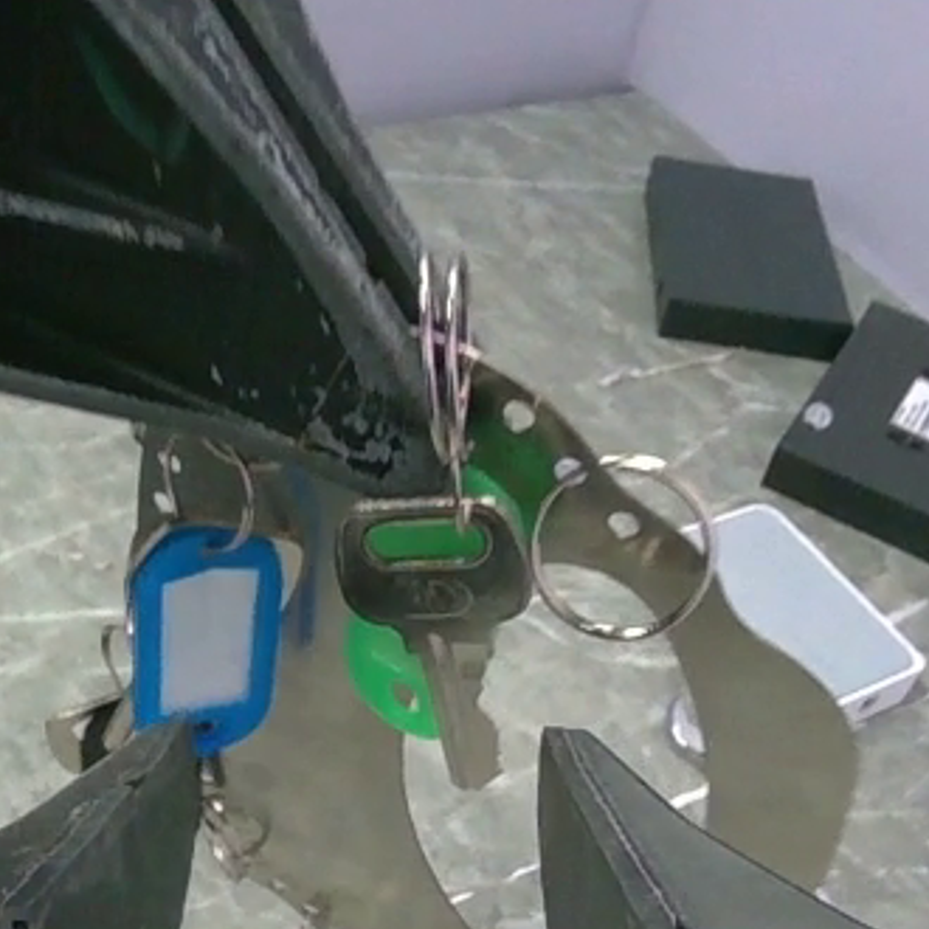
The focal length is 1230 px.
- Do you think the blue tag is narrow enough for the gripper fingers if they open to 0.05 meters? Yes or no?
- yes
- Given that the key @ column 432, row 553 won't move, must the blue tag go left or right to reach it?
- right
